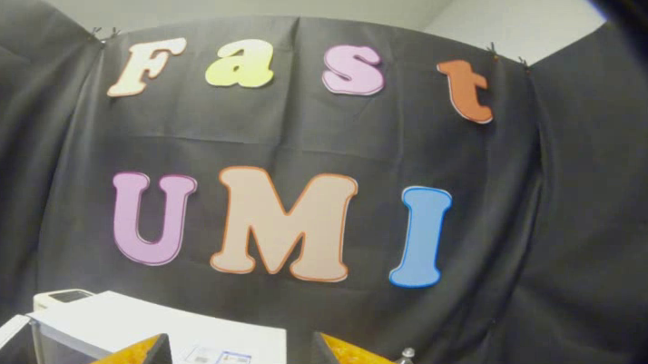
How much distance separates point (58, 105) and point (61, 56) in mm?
269

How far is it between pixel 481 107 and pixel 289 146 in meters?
0.688

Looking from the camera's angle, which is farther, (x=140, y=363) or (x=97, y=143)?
(x=97, y=143)

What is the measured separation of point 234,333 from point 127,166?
65.9 centimetres

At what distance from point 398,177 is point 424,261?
273mm

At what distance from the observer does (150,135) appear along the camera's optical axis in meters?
0.775

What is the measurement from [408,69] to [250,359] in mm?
1004

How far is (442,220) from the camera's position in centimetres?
79.3

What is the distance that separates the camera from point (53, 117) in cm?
68.9

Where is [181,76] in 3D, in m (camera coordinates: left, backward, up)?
(0.447, -0.840, 0.420)

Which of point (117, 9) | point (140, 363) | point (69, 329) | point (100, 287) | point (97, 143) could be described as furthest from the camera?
point (117, 9)

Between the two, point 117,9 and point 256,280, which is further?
point 117,9

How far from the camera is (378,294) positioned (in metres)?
0.728

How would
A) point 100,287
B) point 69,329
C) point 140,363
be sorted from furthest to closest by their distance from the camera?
point 100,287
point 69,329
point 140,363

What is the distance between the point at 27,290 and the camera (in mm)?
553

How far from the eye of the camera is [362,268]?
740 millimetres

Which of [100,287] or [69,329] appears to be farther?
[100,287]

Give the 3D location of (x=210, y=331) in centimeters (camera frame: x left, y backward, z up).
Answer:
(18.6, -41.6, -29.7)

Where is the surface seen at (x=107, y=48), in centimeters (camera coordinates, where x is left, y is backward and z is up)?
(84.1, -86.0, 69.5)

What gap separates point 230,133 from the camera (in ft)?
2.615

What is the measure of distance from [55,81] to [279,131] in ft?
2.975

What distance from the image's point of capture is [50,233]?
0.645m

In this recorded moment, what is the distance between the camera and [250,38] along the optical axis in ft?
2.946
